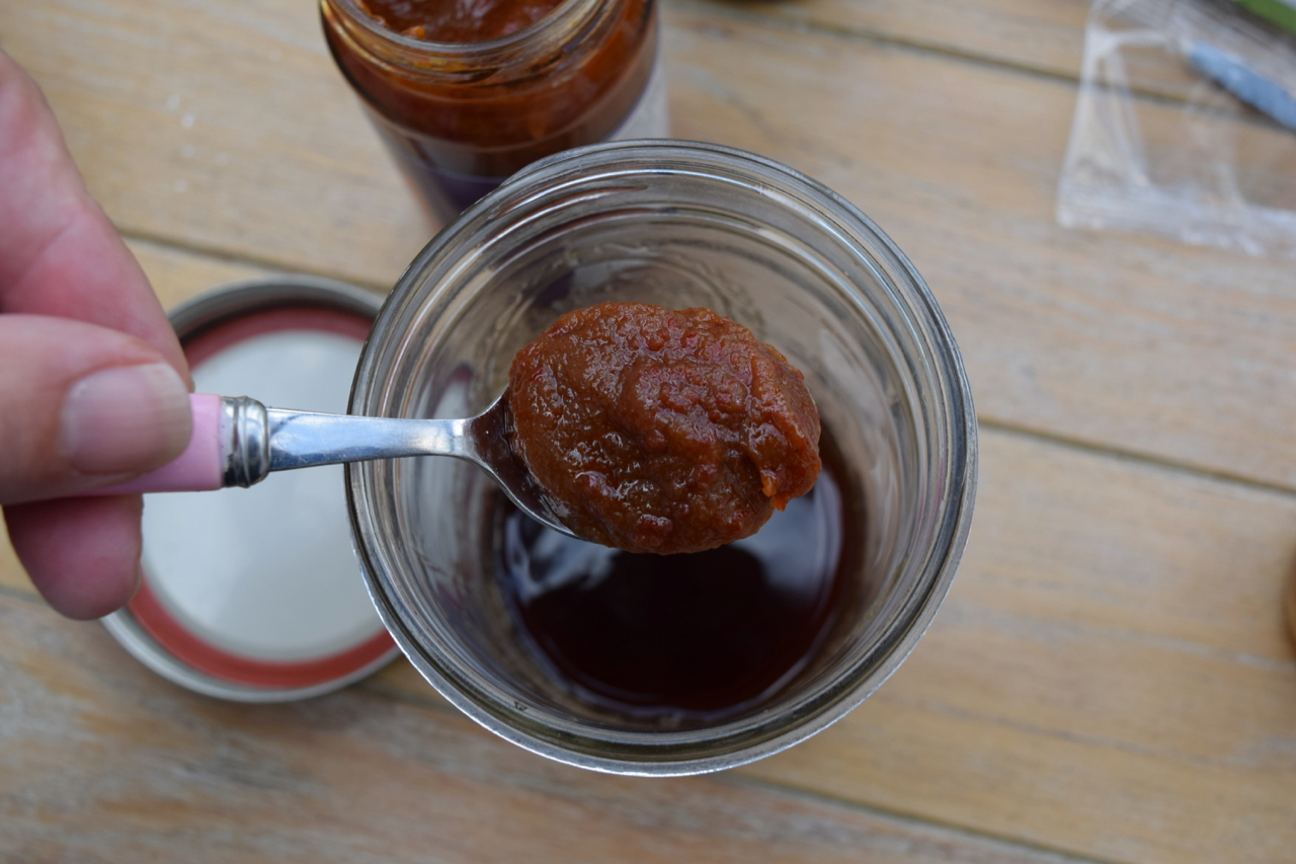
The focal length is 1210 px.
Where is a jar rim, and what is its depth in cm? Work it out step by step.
Pixel: (932, 550)
Opposite edges: (626, 146), (750, 758)
Span in pixels = √((750 - 626)² + (758 - 146)²) = 624 px
Actual span ≈ 8.7 cm
Distance from the camera = focal length × actual span / span in pixels = 1210 × 8.7 / 624 = 16.9 cm
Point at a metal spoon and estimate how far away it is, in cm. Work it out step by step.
Pixel: (336, 443)
Opposite edges: (91, 493), (514, 454)
Span in pixels = √((514 - 91)² + (493 - 454)²) = 425 px
Actual span ≈ 5.8 cm
Distance from the camera = focal length × actual span / span in pixels = 1210 × 5.8 / 425 = 16.5 cm
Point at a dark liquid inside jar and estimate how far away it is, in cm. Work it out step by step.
Pixel: (683, 609)
Opposite edges: (519, 632), (849, 577)
Span in pixels = √((849 - 519)² + (632 - 577)²) = 335 px
Actual span ≈ 5.7 cm
Distance from the camera = focal length × actual span / span in pixels = 1210 × 5.7 / 335 = 20.6 cm
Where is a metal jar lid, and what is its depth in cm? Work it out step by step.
Pixel: (263, 536)
Opposite edges: (244, 699), (287, 276)
Span in pixels = √((287 - 244)² + (699 - 276)²) = 425 px
Actual span ≈ 8.3 cm
Distance from the camera = focal length × actual span / span in pixels = 1210 × 8.3 / 425 = 23.6 cm
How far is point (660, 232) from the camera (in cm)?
19.9
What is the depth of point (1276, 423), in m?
0.24
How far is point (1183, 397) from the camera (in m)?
0.24
